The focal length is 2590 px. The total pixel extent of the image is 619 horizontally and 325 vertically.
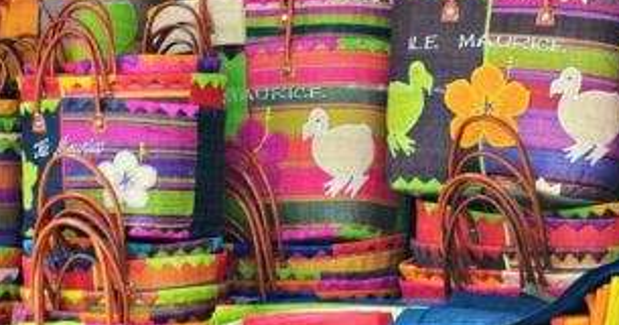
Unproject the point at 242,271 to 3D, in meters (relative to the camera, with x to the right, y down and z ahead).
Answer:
(-0.16, 0.26, 6.32)

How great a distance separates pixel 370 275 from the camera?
6274 millimetres

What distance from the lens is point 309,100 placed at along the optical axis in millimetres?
6283

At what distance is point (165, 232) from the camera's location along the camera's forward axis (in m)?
5.98

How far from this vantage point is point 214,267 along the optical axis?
19.8 ft

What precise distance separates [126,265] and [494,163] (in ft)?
2.84

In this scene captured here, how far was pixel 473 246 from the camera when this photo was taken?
19.4 ft

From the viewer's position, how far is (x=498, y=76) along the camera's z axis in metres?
5.88

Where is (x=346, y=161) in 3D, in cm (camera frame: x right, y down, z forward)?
(9, 0, 627)

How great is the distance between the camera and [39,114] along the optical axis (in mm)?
6097

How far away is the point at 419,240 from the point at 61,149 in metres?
0.87

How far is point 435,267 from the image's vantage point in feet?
19.8

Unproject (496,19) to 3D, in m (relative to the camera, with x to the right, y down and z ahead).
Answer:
(0.43, -0.33, 5.90)

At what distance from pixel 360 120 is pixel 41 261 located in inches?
34.1

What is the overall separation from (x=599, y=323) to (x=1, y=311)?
1.65 m

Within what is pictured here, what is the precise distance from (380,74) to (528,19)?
0.56m

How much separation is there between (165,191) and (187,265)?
0.18 meters

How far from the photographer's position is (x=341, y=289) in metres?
6.25
